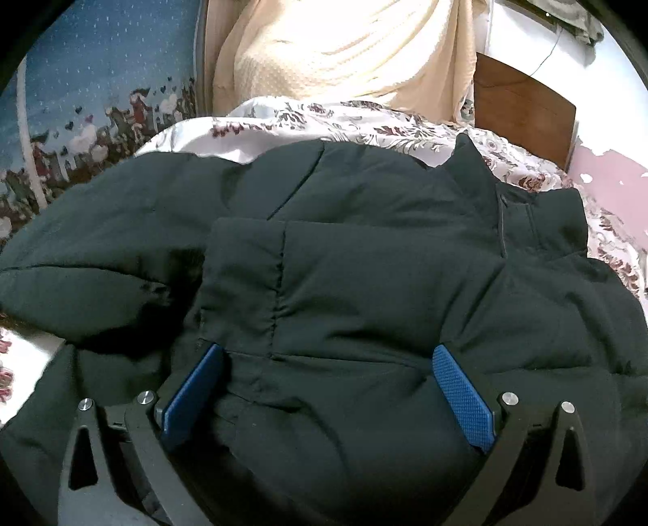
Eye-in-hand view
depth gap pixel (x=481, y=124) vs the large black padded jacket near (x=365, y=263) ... 0.84 metres
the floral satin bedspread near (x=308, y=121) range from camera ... 0.33 metres
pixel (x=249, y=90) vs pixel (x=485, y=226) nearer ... Pixel (x=485, y=226)
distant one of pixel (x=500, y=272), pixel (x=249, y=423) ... Pixel (x=500, y=272)
